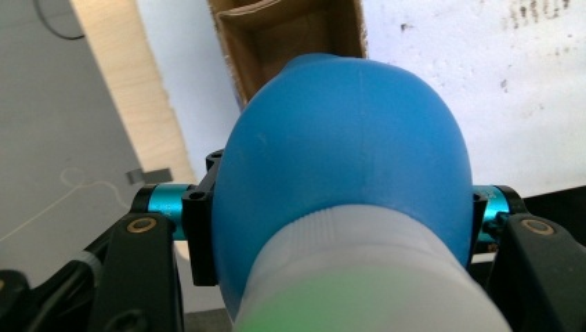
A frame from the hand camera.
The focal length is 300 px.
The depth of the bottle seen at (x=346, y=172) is 0.077 meters.
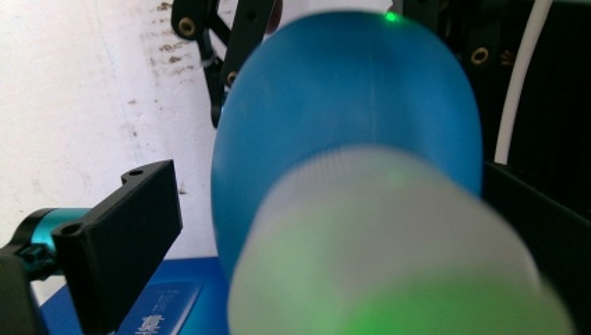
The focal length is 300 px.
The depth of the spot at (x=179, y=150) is 0.307 meters.
